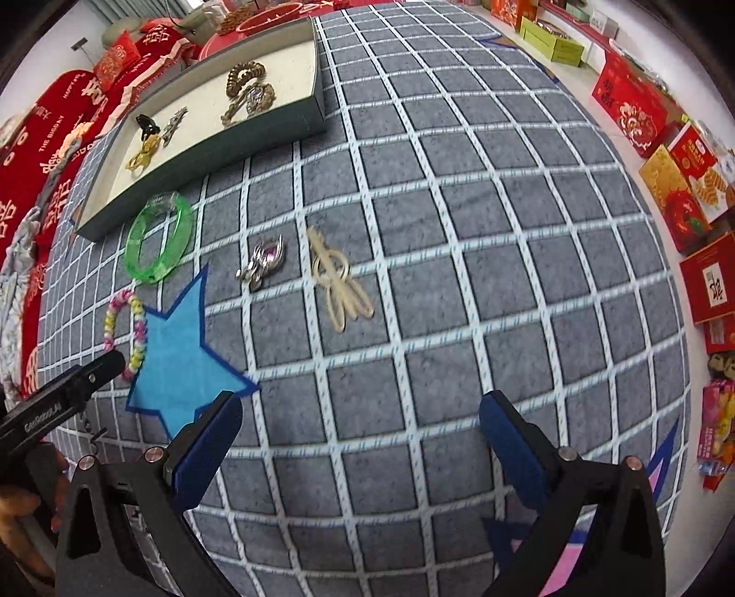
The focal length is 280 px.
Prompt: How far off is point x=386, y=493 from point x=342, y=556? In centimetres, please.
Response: 5

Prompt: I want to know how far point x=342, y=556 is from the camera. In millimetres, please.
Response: 113

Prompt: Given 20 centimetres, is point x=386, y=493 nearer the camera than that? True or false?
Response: true

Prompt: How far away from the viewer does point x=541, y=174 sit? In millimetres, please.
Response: 133

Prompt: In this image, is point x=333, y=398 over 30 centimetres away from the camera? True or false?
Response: false

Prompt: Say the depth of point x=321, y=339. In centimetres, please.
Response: 14

